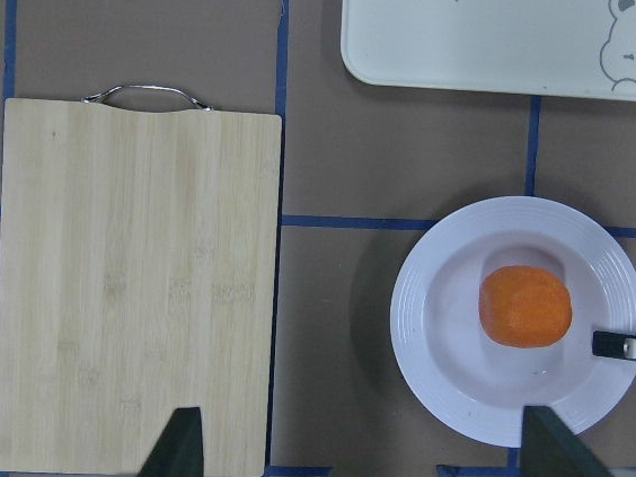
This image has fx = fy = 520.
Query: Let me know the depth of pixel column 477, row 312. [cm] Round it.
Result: 50
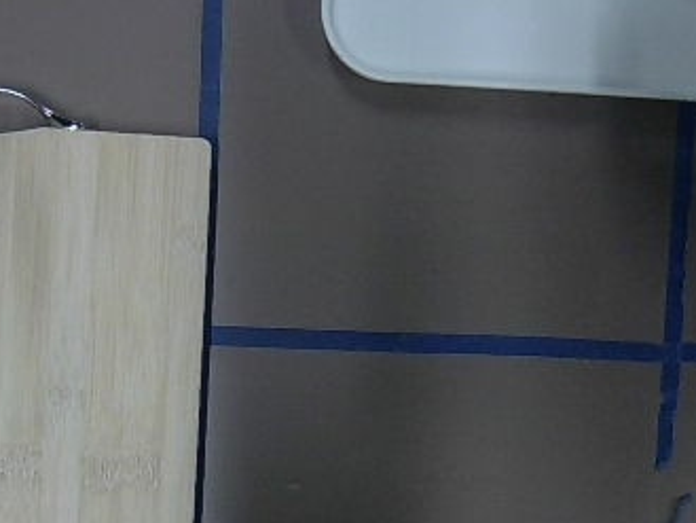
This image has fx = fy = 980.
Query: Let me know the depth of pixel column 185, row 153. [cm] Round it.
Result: 47
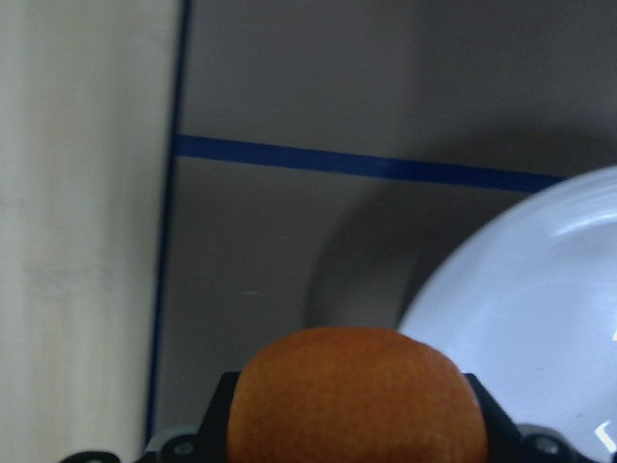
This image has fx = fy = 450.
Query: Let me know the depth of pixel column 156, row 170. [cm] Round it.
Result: 20
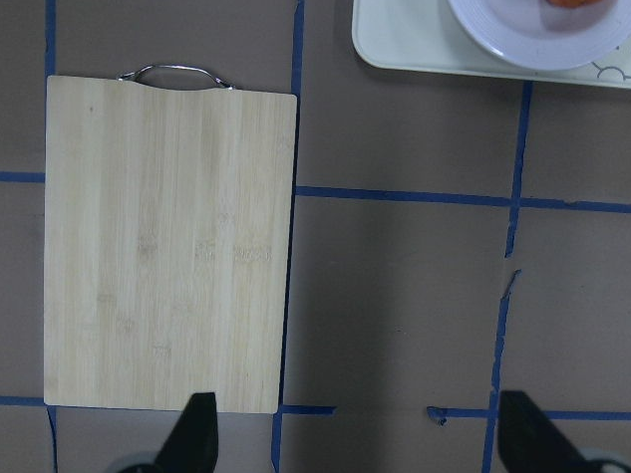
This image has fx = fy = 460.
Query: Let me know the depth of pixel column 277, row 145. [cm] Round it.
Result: 46
